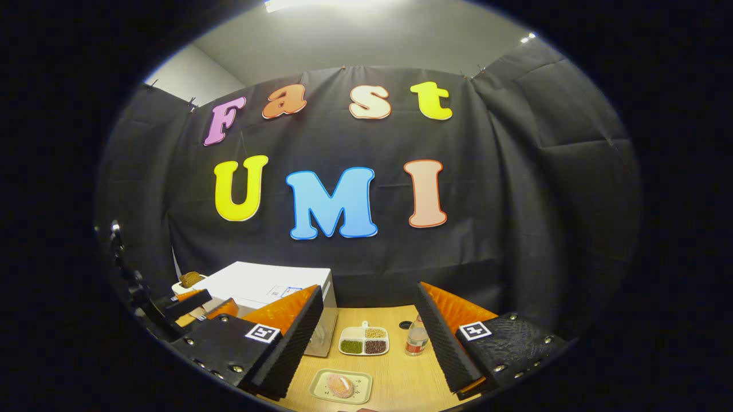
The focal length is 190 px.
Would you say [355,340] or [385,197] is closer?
[355,340]

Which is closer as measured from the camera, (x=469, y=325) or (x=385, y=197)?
(x=469, y=325)

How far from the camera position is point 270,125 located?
649mm

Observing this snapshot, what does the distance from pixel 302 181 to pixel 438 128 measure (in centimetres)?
63.1

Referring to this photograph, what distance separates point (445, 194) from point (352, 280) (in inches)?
20.96

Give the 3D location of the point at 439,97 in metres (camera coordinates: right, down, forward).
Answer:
(0.353, -0.628, 0.688)

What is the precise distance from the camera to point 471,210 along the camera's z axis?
677mm

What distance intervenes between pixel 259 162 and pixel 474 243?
97.4 centimetres

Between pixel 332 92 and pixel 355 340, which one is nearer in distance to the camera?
pixel 355 340

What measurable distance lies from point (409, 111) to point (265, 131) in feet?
2.118

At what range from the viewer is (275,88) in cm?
64.8

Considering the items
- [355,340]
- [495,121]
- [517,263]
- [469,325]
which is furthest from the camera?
[495,121]

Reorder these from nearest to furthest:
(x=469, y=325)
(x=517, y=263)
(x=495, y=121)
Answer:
(x=469, y=325)
(x=517, y=263)
(x=495, y=121)

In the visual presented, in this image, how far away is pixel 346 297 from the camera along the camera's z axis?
2.167 ft

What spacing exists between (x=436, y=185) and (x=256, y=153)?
0.768 metres

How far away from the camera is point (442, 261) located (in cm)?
66.5

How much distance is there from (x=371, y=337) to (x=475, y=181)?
0.784m

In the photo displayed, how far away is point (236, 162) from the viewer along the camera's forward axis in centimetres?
63.9

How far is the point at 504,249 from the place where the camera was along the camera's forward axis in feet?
1.978

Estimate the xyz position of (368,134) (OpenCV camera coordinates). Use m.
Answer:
(0.004, -0.343, 0.679)

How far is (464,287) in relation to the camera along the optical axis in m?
0.654

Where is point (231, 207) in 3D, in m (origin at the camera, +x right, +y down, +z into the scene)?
(-0.590, -0.014, 0.632)

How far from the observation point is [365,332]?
1.607 ft
